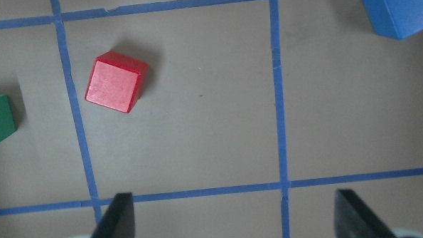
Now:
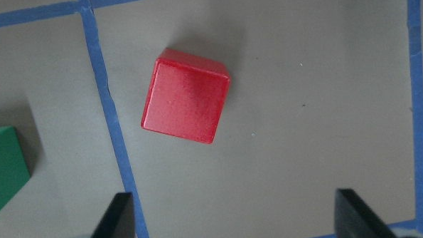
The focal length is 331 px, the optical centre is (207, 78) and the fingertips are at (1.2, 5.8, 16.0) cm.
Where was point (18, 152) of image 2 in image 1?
[8, 111]
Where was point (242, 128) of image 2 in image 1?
[159, 108]
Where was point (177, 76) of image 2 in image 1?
[108, 70]
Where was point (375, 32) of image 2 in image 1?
[249, 50]
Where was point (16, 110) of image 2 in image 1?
[9, 84]
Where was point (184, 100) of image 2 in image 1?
[112, 85]
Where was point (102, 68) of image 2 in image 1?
[67, 61]
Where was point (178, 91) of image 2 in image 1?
[108, 79]
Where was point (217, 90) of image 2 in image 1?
[133, 81]
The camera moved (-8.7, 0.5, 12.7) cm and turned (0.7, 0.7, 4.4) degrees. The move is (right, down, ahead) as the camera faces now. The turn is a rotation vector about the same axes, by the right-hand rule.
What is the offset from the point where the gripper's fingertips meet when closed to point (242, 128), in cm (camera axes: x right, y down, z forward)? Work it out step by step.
In image 1: (159, 108)
Lens distortion: small
With the camera's turn undone = (159, 108) rotated by (-0.7, -0.7, -4.4) degrees = (157, 116)
Parallax in x = 157 - 242 = -85 px
Pixels from centre = 157 - 207 = -50 px
Depth = (focal length · move right - pixels from centre · move ahead) / parallax = (331 · (-8.7) - (-50) · 12.7) / (-85) = (-2879.7 - (-635)) / (-85) = -2244.7 / (-85) = 26.4 cm
Right of the camera = (x - centre x) · depth / focal length = (242 - 207) · 26.4 / 331 = 2.8 cm
Down from the camera = (y - centre y) · depth / focal length = (128 - 78) · 26.4 / 331 = 4.0 cm
From the fingertips = (right, down, depth) - fingertips = (2.8, 4.0, 26.4) - (1.2, 5.8, 16.0) = (1.6, -1.8, 10.4) cm
Would closing now pinch that exact spot? no
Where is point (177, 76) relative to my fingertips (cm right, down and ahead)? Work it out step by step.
In image 1: (108, 70)
Lens distortion: small
With the camera's turn undone = (108, 70) rotated by (-0.7, -0.7, -4.4) degrees = (103, 82)
Parallax in x = 103 - 177 = -74 px
Pixels from centre = 103 - 207 = -104 px
Depth = (focal length · move right - pixels from centre · move ahead) / parallax = (331 · (-8.7) - (-104) · 12.7) / (-74) = (-2879.7 - (-1320.8)) / (-74) = -1558.9 / (-74) = 21.1 cm
Right of the camera = (x - centre x) · depth / focal length = (177 - 207) · 21.1 / 331 = -1.9 cm
Down from the camera = (y - centre y) · depth / focal length = (76 - 78) · 21.1 / 331 = -0.1 cm
From the fingertips = (right, down, depth) - fingertips = (-1.9, -0.1, 21.1) - (1.2, 5.8, 16.0) = (-3.1, -5.9, 5.1) cm
Would closing now pinch that exact spot? no
